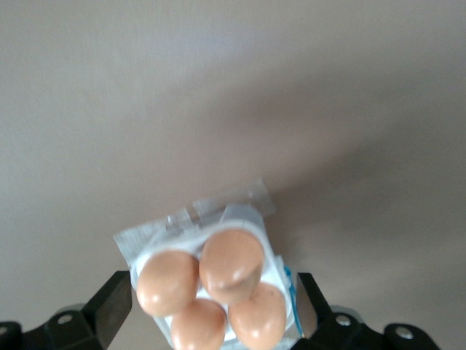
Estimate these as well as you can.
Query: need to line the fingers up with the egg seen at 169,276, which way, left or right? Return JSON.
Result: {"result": "left"}
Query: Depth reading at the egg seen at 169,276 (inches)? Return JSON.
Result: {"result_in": 7.3}
